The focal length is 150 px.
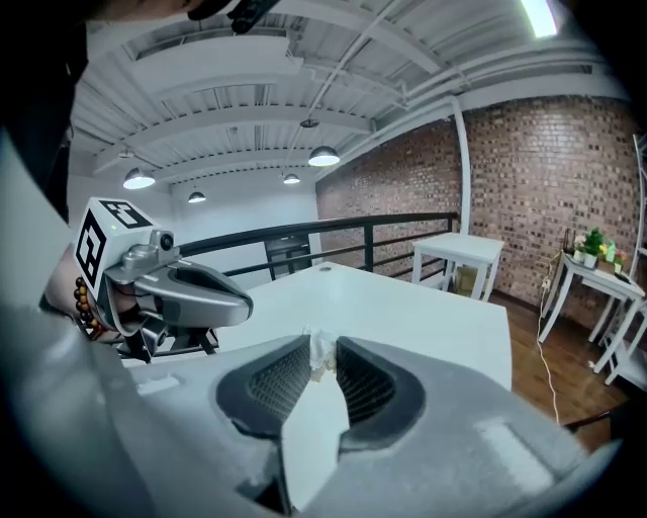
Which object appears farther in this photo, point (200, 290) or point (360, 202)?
point (360, 202)

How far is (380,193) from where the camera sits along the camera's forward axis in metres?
2.960

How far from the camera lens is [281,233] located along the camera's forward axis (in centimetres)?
92.1

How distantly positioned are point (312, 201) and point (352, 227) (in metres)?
5.373

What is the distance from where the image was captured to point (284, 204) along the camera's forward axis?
5.524 metres

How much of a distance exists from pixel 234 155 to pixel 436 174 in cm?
454.0

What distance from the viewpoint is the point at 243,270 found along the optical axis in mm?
909

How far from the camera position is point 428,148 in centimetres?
177.6

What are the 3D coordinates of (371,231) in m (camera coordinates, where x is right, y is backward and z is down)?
(0.376, -1.184, -0.241)

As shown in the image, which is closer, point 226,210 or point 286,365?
point 286,365

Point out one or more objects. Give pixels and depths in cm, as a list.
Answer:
- tissue (320,354): 10.0 cm

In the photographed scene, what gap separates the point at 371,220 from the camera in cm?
115.0

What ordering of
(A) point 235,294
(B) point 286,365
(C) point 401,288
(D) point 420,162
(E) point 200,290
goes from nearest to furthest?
1. (B) point 286,365
2. (E) point 200,290
3. (A) point 235,294
4. (C) point 401,288
5. (D) point 420,162

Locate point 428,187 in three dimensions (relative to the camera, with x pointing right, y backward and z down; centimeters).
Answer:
(162.2, -200.3, -115.4)

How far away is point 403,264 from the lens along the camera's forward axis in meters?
2.831

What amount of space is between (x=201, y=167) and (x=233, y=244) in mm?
4147

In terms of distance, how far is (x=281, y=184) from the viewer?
17.320 feet

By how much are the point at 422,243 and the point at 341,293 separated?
37.35 inches
